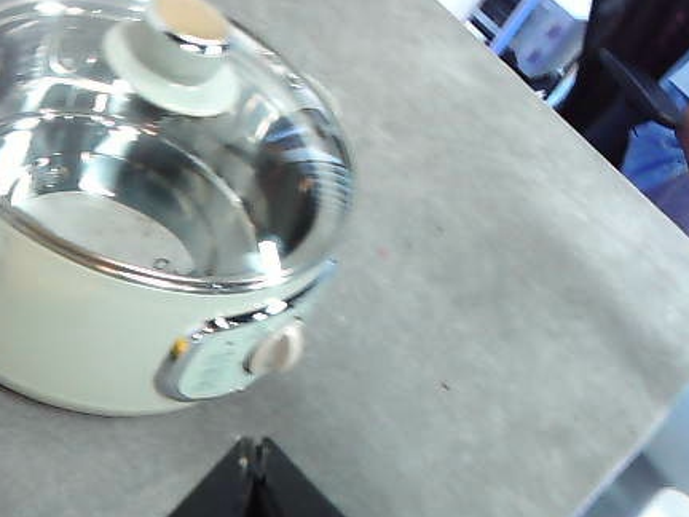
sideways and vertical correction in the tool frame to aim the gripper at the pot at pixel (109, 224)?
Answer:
Left: 9.9 cm, then down: 4.1 cm.
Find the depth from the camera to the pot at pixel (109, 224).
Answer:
49.1 cm.
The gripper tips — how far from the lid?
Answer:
37.4 cm.
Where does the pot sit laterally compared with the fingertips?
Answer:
Left: 9.9 cm.
